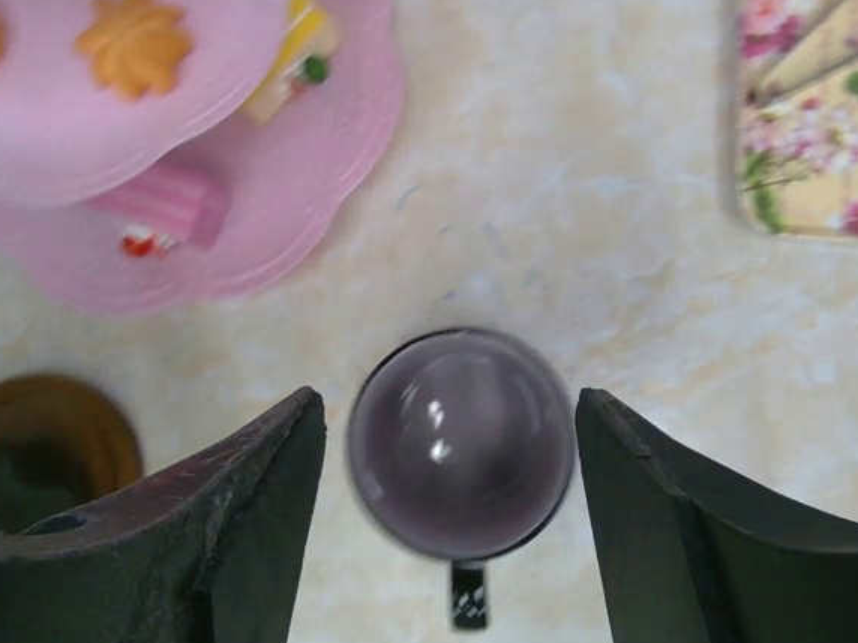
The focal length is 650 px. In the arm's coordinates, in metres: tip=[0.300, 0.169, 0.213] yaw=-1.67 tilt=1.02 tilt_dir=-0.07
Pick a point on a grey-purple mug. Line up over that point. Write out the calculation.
Grey-purple mug: pixel (459, 426)
Spot straight below the gripper: (474, 403)
Offset right in the picture ≈ -0.008 m
Offset up in the picture ≈ -0.012 m
Picture right, in the arm's axes = (cos(yaw), sin(yaw)) = (cos(-1.67), sin(-1.67)) = (-0.099, -0.995)
Picture up, in the arm's axes = (-sin(yaw), cos(yaw)) = (0.995, -0.099)
Move = offset right × picture right + offset up × picture up = -0.008 × (-0.099, -0.995) + (-0.012) × (0.995, -0.099) = (-0.011, 0.009) m
Goal = tip + move = (0.300, 0.169) + (-0.011, 0.009) = (0.289, 0.178) m
Length of the move = √((-0.011)² + 0.009²) = 0.014 m
Lined up to begin with (within 0.02 m)? 0.014 < 0.02, so yes
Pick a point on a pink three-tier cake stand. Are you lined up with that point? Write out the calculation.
Pink three-tier cake stand: pixel (39, 156)
Spot straight below the gripper: (474, 403)
Offset right in the picture ≈ -0.160 m
Offset up in the picture ≈ 0.090 m
Picture right, in the arm's axes = (cos(yaw), sin(yaw)) = (cos(-1.67), sin(-1.67)) = (-0.099, -0.995)
Picture up, in the arm's axes = (-sin(yaw), cos(yaw)) = (0.995, -0.099)
Move = offset right × picture right + offset up × picture up = -0.160 × (-0.099, -0.995) + 0.090 × (0.995, -0.099) = (0.105, 0.150) m
Goal = tip + move = (0.300, 0.169) + (0.105, 0.150) = (0.405, 0.319) m
Length of the move = √(0.105² + 0.150²) = 0.183 m
Lined up (within 0.02 m)? 0.183 ≥ 0.02, so no
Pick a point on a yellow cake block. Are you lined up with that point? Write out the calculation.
Yellow cake block: pixel (309, 24)
Spot straight below the gripper: (474, 403)
Offset right in the picture ≈ -0.084 m
Offset up in the picture ≈ 0.192 m
Picture right, in the arm's axes = (cos(yaw), sin(yaw)) = (cos(-1.67), sin(-1.67)) = (-0.099, -0.995)
Picture up, in the arm's axes = (-sin(yaw), cos(yaw)) = (0.995, -0.099)
Move = offset right × picture right + offset up × picture up = -0.084 × (-0.099, -0.995) + 0.192 × (0.995, -0.099) = (0.199, 0.065) m
Goal = tip + move = (0.300, 0.169) + (0.199, 0.065) = (0.499, 0.234) m
Length of the move = √(0.199² + 0.065²) = 0.209 m
Lined up (within 0.02 m)? 0.209 ≥ 0.02, so no
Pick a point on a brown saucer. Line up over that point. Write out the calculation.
Brown saucer: pixel (44, 406)
Spot straight below the gripper: (474, 403)
Offset right in the picture ≈ -0.225 m
Offset up in the picture ≈ -0.003 m
Picture right, in the arm's axes = (cos(yaw), sin(yaw)) = (cos(-1.67), sin(-1.67)) = (-0.099, -0.995)
Picture up, in the arm's axes = (-sin(yaw), cos(yaw)) = (0.995, -0.099)
Move = offset right × picture right + offset up × picture up = -0.225 × (-0.099, -0.995) + (-0.003) × (0.995, -0.099) = (0.019, 0.224) m
Goal = tip + move = (0.300, 0.169) + (0.019, 0.224) = (0.319, 0.393) m
Length of the move = √(0.019² + 0.224²) = 0.225 m
Lined up to begin with (within 0.02 m)? 0.225 ≥ 0.02, so no
